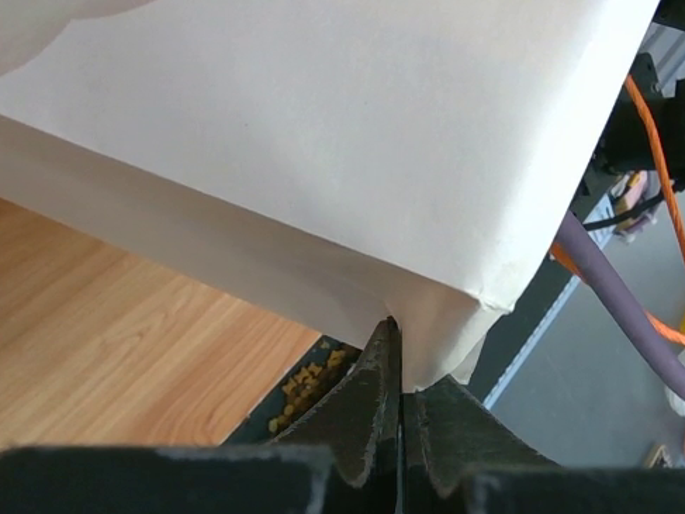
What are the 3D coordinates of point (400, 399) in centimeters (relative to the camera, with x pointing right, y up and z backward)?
(1.0, -2.3, -9.7)

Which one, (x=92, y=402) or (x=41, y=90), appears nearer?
(x=41, y=90)

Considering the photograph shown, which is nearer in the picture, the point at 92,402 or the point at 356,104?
the point at 356,104

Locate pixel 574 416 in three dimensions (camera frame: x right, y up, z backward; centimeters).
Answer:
(22.1, -15.1, -55.6)

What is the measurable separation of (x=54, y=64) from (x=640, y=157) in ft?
1.588

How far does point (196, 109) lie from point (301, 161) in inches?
0.94

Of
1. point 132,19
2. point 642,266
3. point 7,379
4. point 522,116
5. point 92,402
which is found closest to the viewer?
point 522,116

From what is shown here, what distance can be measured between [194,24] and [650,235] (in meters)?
0.603

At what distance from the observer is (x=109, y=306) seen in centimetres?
31.3

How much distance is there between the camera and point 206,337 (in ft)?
1.124

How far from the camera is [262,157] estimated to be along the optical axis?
0.391 ft

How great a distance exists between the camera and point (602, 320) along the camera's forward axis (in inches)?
22.42

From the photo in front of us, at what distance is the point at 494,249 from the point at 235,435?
11.82 inches

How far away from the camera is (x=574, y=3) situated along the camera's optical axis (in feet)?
0.351

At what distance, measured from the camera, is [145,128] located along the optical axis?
0.126 metres

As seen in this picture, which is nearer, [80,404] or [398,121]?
[398,121]

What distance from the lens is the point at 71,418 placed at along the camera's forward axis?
308 mm

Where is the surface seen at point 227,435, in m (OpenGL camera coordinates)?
(-0.065, -0.102, -0.356)

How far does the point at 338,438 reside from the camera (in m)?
0.079

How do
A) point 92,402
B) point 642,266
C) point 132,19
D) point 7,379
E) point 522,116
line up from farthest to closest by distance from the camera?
point 642,266, point 92,402, point 7,379, point 132,19, point 522,116

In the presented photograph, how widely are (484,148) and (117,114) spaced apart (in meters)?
0.074

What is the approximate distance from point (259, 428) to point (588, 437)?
0.355m

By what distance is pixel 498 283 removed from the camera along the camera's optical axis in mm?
109
